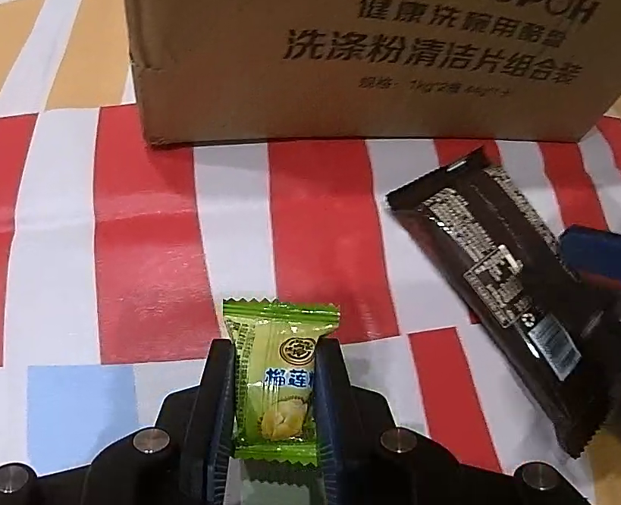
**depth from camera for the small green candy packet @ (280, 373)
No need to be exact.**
roughly 0.11 m

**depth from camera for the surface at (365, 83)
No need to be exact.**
roughly 0.17 m

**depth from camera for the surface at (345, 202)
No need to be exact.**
roughly 0.19 m

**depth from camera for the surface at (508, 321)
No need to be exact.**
roughly 0.16 m

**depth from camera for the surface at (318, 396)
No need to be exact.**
roughly 0.10 m

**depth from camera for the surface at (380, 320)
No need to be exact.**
roughly 0.17 m

